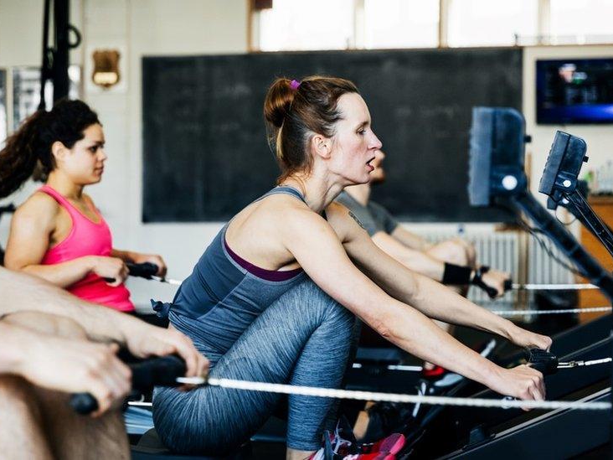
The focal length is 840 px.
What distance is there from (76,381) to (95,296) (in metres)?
1.85

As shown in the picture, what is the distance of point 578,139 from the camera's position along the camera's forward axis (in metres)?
2.08

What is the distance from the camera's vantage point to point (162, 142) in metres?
7.04

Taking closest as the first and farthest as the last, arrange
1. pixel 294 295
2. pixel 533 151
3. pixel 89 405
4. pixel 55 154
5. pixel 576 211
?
pixel 89 405
pixel 294 295
pixel 576 211
pixel 55 154
pixel 533 151

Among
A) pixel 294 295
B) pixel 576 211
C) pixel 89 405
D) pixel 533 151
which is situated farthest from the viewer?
pixel 533 151

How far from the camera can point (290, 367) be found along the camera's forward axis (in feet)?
5.88

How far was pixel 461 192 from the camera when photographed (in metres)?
6.68

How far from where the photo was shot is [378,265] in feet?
6.86

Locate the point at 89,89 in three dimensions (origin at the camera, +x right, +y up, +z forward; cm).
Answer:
(-185, 120, 718)

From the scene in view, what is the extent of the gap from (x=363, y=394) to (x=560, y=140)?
1049 millimetres

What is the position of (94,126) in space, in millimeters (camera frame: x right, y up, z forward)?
(-765, 375, 3039)

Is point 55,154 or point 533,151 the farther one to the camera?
point 533,151

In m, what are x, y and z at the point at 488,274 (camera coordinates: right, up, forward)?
(0.65, -0.16, 3.00)

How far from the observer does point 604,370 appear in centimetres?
267

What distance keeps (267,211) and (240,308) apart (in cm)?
23

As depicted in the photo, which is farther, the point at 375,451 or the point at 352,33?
the point at 352,33

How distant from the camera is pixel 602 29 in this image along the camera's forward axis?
6562 millimetres

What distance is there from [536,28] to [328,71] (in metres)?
1.68

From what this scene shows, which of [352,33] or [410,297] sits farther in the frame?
[352,33]

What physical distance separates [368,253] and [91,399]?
3.80ft

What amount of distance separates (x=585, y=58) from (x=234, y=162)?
2.90 metres

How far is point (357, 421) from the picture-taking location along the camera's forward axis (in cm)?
278

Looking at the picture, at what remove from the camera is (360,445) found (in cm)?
192
